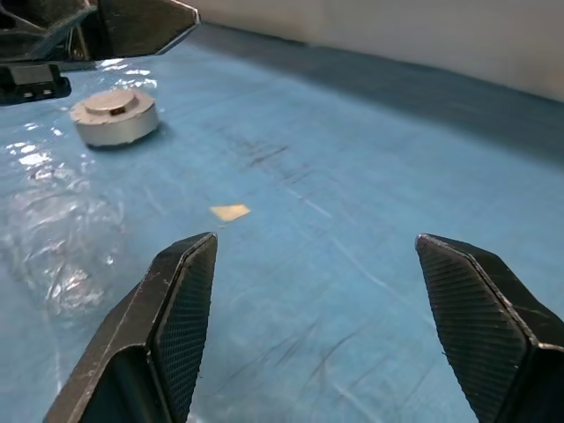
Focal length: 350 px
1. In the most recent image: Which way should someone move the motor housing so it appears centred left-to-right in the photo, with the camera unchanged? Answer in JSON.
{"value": "right"}
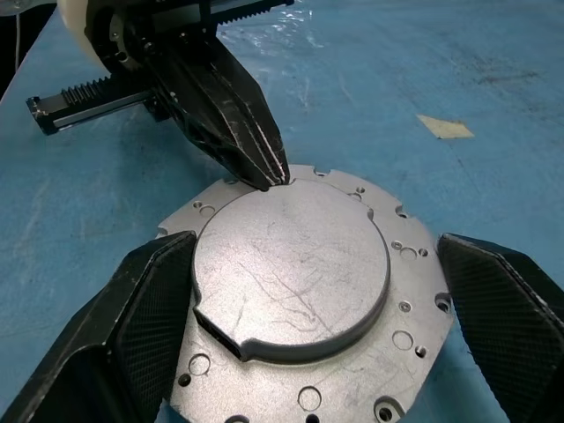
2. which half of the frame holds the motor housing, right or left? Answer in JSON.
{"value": "right"}
